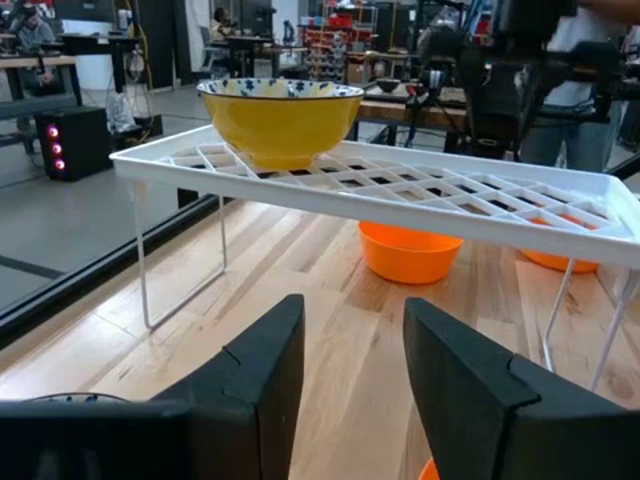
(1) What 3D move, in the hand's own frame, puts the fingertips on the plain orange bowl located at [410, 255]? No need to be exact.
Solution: right 3 inches, down 4 inches and forward 12 inches
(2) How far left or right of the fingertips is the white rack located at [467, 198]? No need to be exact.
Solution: right 3 inches
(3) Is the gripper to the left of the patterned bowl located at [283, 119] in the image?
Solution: no
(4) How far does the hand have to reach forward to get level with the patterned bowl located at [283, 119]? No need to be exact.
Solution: 8 inches
